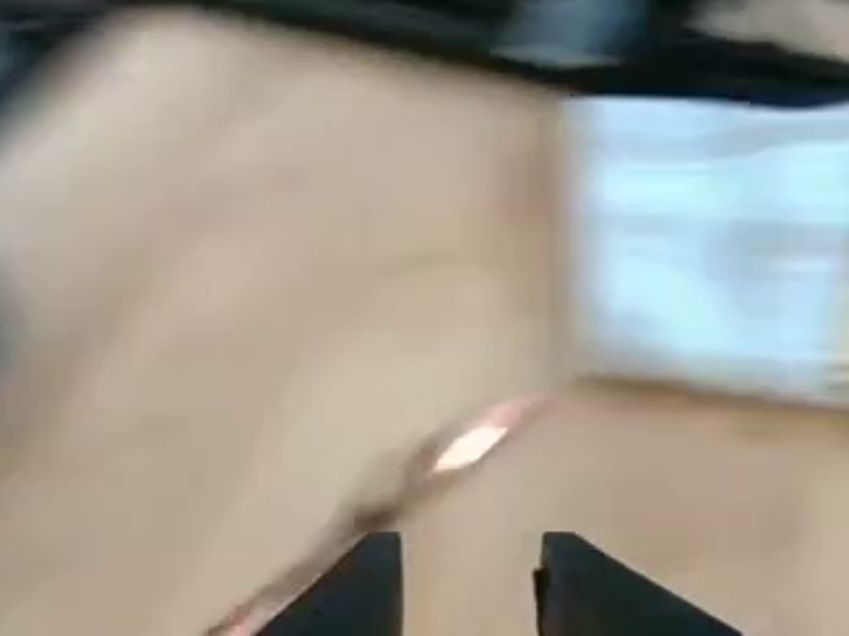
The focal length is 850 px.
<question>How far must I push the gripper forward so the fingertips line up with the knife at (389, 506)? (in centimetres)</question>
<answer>23.3 cm</answer>
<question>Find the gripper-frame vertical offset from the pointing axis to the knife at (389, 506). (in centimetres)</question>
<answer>down by 10.1 cm</answer>
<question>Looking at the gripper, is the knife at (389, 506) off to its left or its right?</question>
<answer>left</answer>
